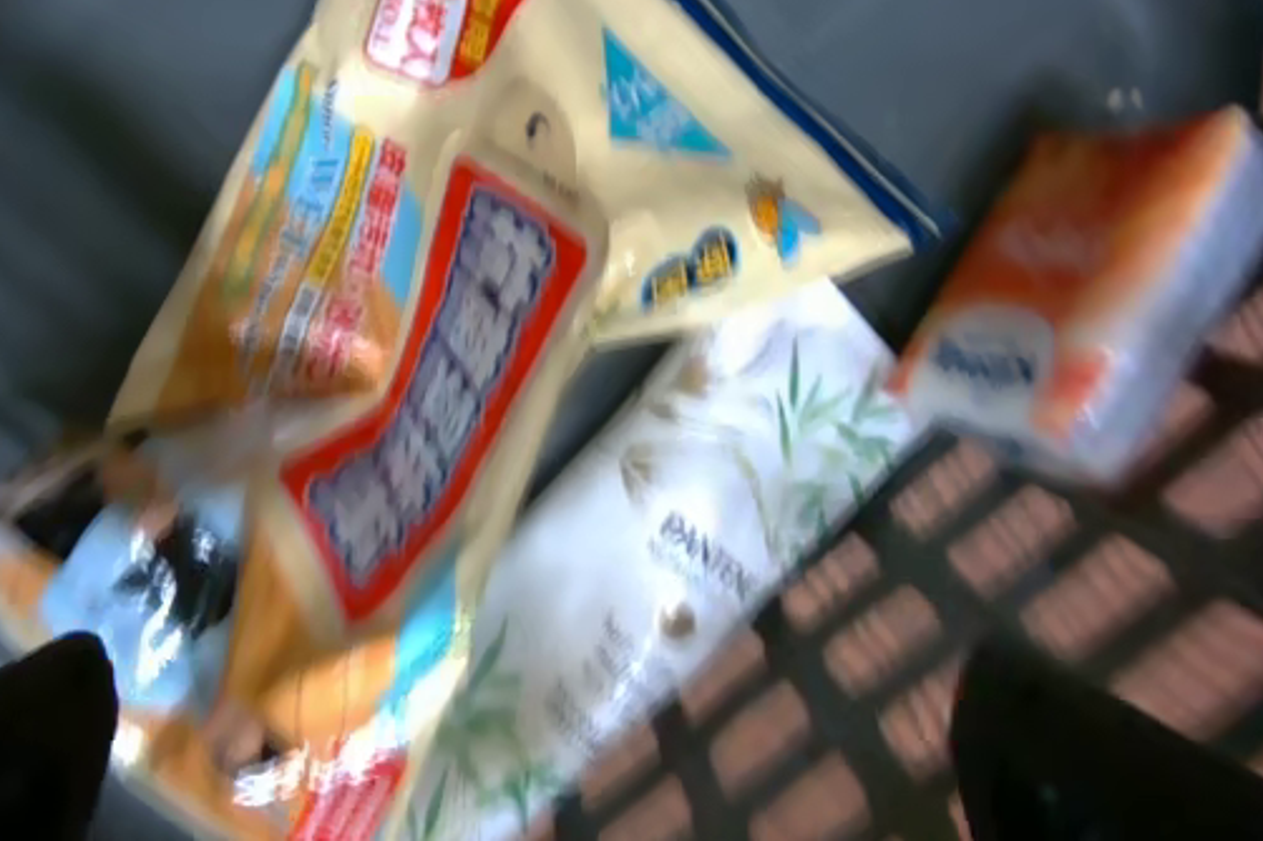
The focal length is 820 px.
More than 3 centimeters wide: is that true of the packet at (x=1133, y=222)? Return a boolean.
true

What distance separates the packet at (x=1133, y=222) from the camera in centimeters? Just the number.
17.1

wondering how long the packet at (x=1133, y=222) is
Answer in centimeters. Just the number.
7.8

